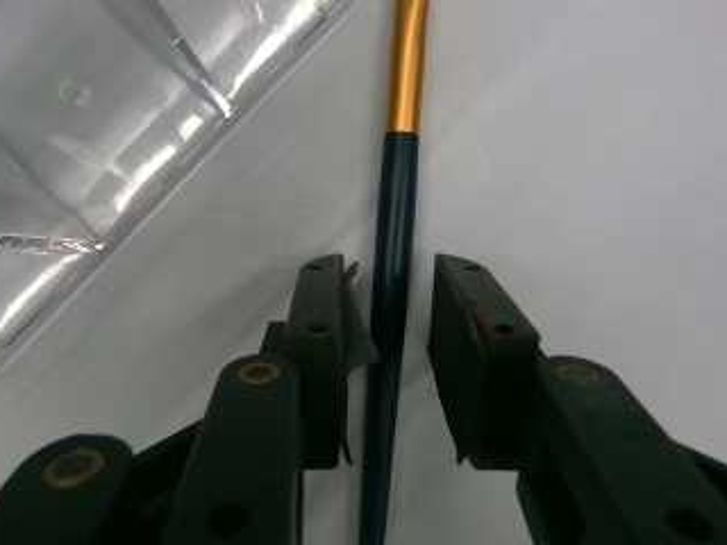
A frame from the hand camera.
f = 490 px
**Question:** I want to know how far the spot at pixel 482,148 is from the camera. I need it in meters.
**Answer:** 0.112

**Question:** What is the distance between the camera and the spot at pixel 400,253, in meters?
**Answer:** 0.097

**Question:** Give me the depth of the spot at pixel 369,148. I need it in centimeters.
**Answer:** 11.1

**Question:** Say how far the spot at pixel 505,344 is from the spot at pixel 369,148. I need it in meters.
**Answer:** 0.060

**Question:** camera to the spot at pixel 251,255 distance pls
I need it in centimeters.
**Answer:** 10.9

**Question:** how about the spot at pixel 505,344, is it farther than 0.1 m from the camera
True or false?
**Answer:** False

